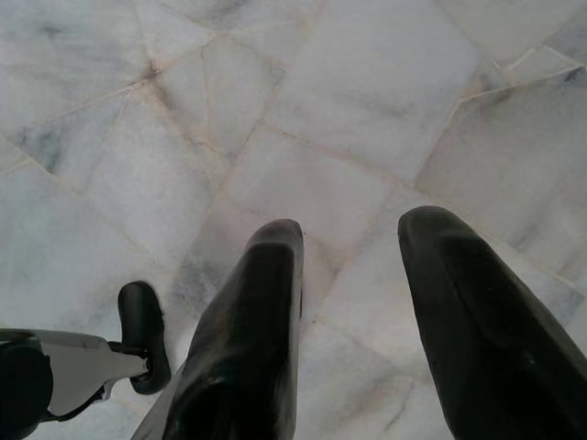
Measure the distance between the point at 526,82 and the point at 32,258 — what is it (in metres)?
0.945

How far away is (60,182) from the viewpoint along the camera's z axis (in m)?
0.688

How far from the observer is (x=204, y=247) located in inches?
26.51

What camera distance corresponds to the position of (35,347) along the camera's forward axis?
13.13 inches

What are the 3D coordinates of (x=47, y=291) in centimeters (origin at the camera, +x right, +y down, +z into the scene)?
(-46.0, 14.3, 69.0)

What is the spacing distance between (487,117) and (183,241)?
582 millimetres

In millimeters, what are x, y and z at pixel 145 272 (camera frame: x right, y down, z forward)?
(-272, 107, 681)

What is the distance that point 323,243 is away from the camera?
2.183 feet

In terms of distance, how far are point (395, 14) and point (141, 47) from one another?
0.460 m

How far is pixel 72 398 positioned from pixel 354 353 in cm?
44.2

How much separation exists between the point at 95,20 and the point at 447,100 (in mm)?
652

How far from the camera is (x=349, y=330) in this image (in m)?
0.663

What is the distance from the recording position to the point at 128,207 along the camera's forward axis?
0.681 m

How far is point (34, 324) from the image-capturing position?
0.693 metres

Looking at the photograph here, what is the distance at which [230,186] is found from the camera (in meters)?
0.672

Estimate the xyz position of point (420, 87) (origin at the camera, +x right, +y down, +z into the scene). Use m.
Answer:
(0.222, -0.223, 0.655)

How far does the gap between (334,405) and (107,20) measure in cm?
81.2

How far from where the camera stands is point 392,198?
0.660 meters
